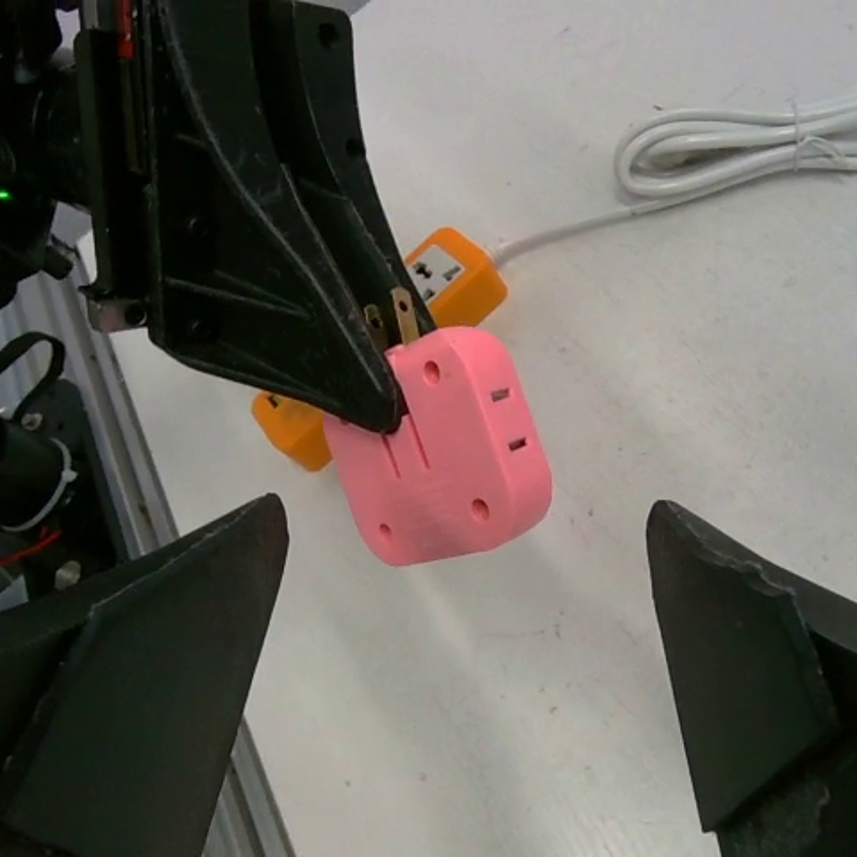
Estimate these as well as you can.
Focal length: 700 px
Input: What is the forward (approach-axis) distance from the jaw tips to the pink plug near (x=450, y=447)? In m, please.
Output: 0.027 meters.
Input: Quick one: lateral offset from the jaws to the pink plug near (x=450, y=447)? In m, please.
Output: Left 0.005 meters.
